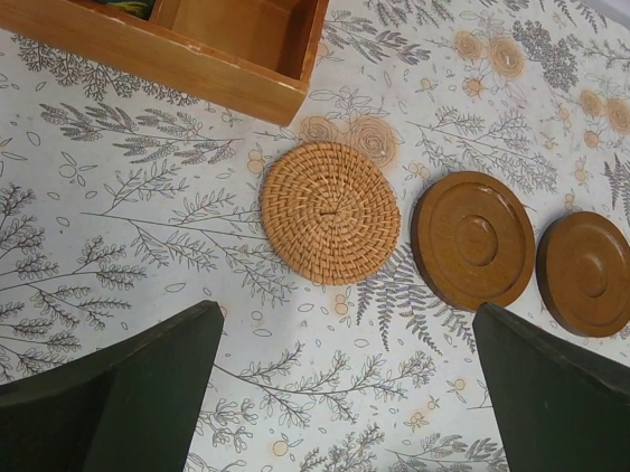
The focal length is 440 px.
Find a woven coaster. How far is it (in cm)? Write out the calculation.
Pixel: (330, 215)
Edge pixels: (296, 147), (362, 278)
Size in the image = √((362 − 296)² + (278 − 147)²) = 147 px
Actual size ≈ 9.8 cm
Distance from the camera = focal length × actual size ÷ size in the image = 440 × 9.8 ÷ 147 = 29.3 cm
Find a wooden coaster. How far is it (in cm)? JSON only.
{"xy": [472, 235], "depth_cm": 33.6}
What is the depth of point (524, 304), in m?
0.35
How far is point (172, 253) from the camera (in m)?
0.26
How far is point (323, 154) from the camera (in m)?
0.30
